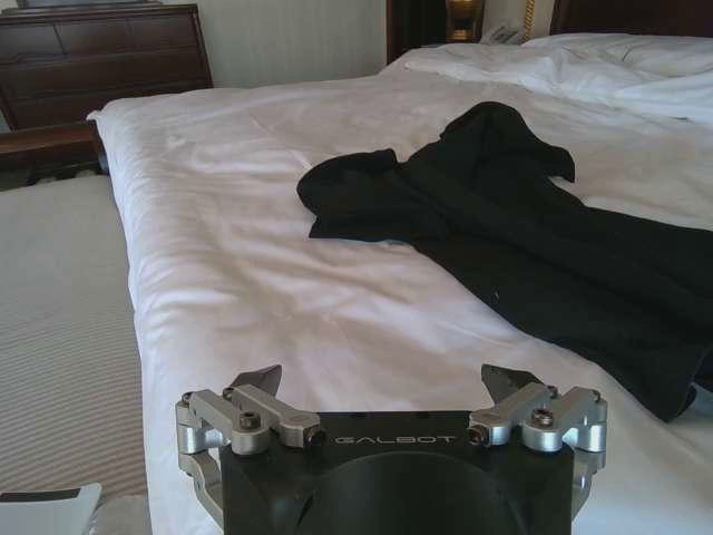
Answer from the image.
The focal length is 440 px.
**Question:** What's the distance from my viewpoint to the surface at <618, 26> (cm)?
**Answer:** 193.6 centimeters.

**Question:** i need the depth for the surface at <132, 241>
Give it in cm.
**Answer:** 67.2 centimeters.

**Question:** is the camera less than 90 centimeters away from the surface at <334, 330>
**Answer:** Yes.

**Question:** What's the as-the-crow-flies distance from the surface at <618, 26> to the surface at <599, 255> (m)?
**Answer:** 2.059 meters.

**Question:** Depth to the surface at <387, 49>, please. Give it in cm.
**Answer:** 363.1 centimeters.

